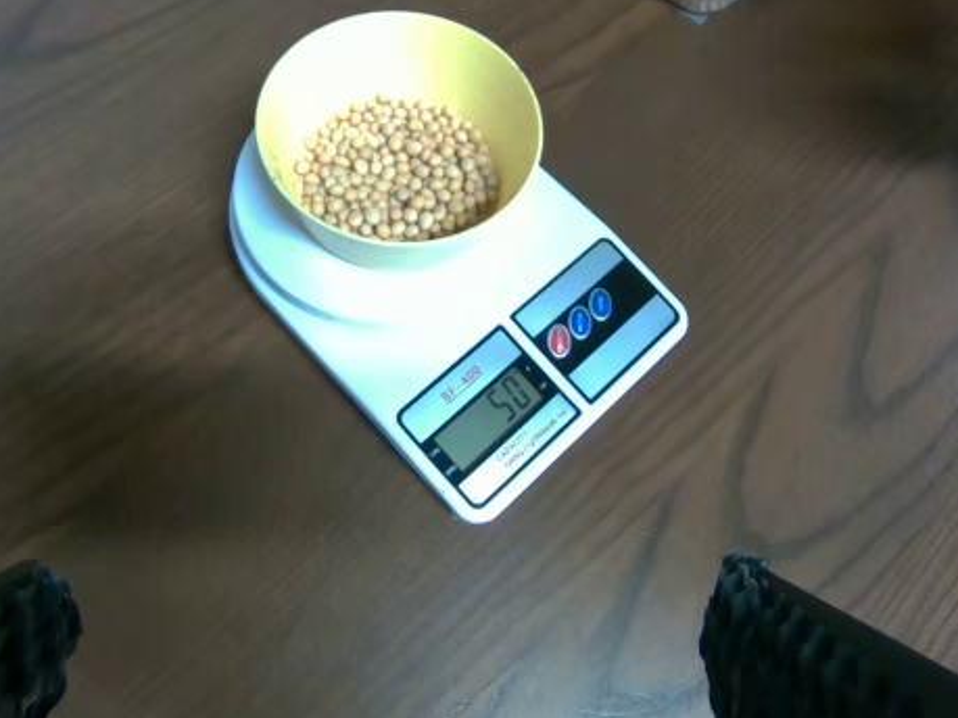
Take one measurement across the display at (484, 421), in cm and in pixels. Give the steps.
Physical size ≈ 5.0 cm
Edges: (448, 453), (530, 382)
Size in the image = √((530 − 448)² + (453 − 382)²) = 108 px
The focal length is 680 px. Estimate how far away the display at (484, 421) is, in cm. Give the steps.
Distance from the camera = focal length × physical size ÷ size in the image = 680 × 5.0 ÷ 108 = 31.5 cm
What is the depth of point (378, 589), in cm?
29.2
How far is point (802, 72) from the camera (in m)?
0.404
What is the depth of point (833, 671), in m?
0.071
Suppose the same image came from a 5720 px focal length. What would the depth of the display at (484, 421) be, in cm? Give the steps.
Distance from the camera = focal length × physical size ÷ size in the image = 5720 × 5.0 ÷ 108 = 264.8 cm
